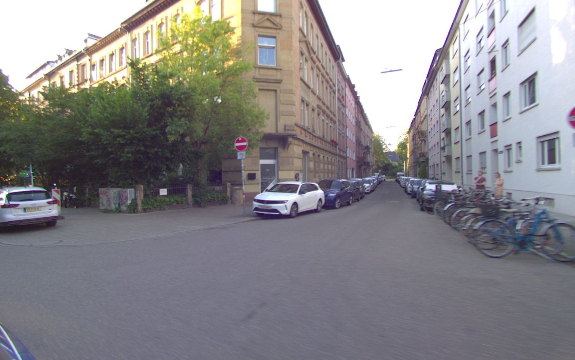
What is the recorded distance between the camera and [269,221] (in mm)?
12859

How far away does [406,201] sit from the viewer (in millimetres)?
23086

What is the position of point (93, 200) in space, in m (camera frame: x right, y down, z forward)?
(-10.76, 1.09, 17.92)

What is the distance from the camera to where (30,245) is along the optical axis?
28.5ft

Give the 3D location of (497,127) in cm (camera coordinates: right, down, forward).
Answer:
(1235, -301, 2015)

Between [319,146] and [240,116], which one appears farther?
[319,146]

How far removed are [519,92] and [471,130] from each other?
10611 mm

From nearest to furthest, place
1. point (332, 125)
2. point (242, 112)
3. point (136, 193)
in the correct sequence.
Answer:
point (136, 193) < point (242, 112) < point (332, 125)

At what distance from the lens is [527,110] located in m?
15.8

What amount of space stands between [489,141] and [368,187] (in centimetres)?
1328

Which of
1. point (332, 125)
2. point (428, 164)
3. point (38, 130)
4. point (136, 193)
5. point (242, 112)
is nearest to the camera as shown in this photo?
point (136, 193)

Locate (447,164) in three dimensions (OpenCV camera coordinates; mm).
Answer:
(18277, -1706, 38907)

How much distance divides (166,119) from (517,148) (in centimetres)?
1753

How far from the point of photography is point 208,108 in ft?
51.9

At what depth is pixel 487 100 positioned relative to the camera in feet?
72.5

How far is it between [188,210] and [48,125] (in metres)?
11.0

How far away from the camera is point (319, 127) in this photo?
29.5m

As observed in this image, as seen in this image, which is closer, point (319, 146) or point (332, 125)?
point (319, 146)

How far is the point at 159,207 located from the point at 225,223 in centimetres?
522

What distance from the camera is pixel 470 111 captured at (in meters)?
26.5

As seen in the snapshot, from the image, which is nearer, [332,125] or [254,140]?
[254,140]

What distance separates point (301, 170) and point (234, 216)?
964 centimetres

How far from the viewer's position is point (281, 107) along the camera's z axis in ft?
69.4
